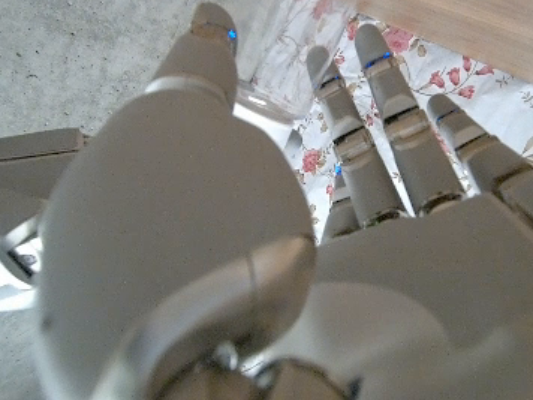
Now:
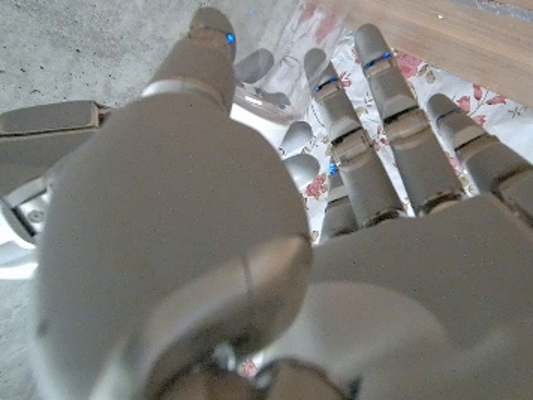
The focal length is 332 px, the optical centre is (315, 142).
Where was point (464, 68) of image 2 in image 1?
[454, 39]
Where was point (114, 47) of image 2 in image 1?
[108, 29]
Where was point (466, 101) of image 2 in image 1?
[456, 72]
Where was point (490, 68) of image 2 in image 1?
[478, 38]
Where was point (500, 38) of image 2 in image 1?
[486, 6]
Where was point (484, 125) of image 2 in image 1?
[474, 95]
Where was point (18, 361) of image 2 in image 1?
[28, 341]
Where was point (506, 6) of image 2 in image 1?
out of view
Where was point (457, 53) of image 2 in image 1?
[446, 24]
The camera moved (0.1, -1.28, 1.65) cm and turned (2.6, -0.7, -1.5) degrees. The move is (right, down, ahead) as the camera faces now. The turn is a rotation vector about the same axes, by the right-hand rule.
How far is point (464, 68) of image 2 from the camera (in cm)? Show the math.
In image 1: (454, 39)
Lens distortion: small, but non-square pixels can throw off triangulation
Depth by eye ≈ 44.1 cm
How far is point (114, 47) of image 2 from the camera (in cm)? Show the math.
In image 1: (108, 29)
Lens distortion: small, but non-square pixels can throw off triangulation
Depth by eye ≈ 67.9 cm
